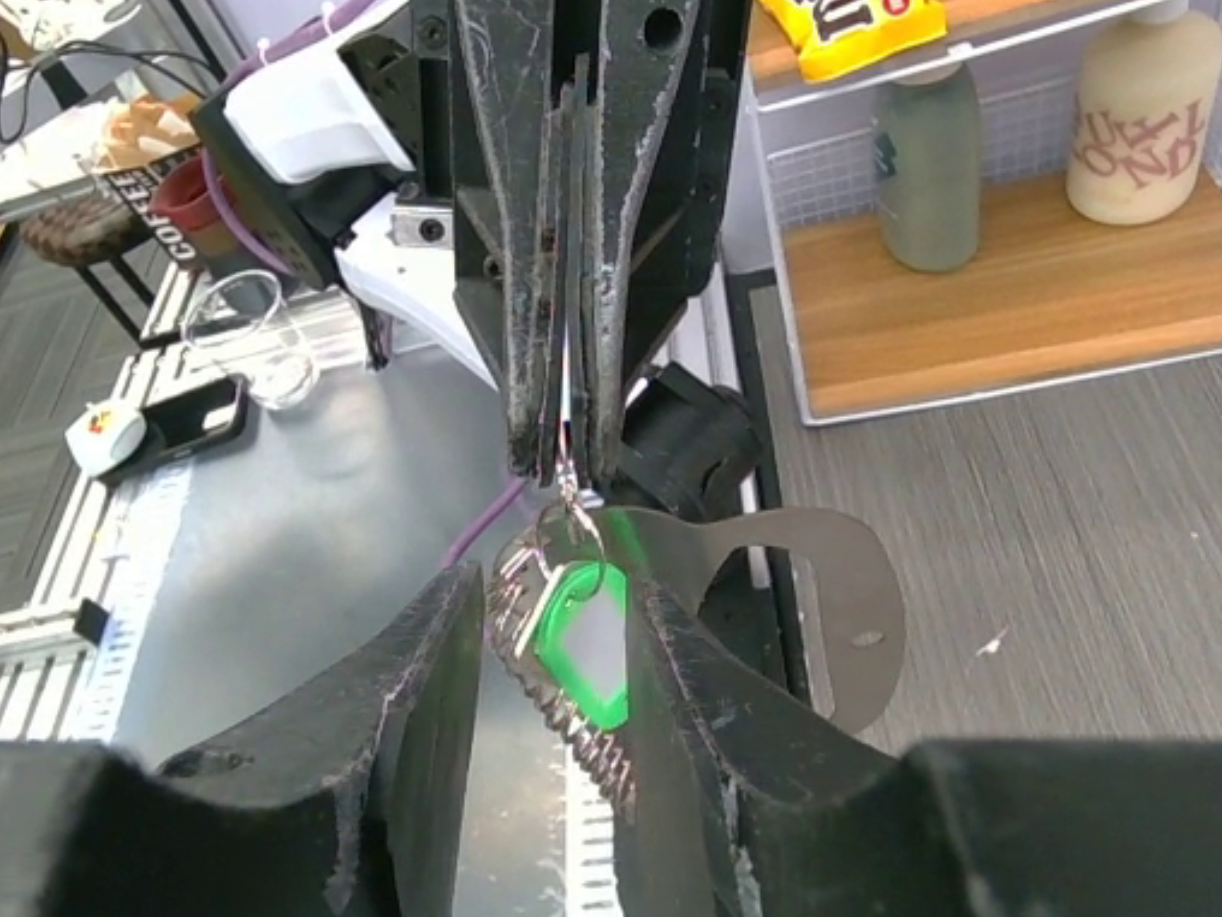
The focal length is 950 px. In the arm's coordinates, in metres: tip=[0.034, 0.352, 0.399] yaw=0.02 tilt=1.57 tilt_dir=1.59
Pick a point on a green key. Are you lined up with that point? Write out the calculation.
Green key: pixel (578, 631)
Spot straight below the gripper: (576, 642)
Error right in the image ≈ 0.000 m
Error up in the image ≈ 0.003 m
Image right, in the arm's axes = (cos(yaw), sin(yaw)) = (cos(0.02), sin(0.02)) = (1.000, 0.020)
Image up, in the arm's axes = (-sin(yaw), cos(yaw)) = (-0.020, 1.000)
Move = error right · image right + error up · image up = 0.000 · (1.000, 0.020) + 0.003 · (-0.020, 1.000) = (0.000, 0.003) m
Goal = tip + move = (0.034, 0.352) + (0.000, 0.003) = (0.034, 0.355) m
Distance to move = √(0.000² + 0.003²) = 0.003 m
Lined up (within 0.02 m)? 0.003 < 0.02, so yes
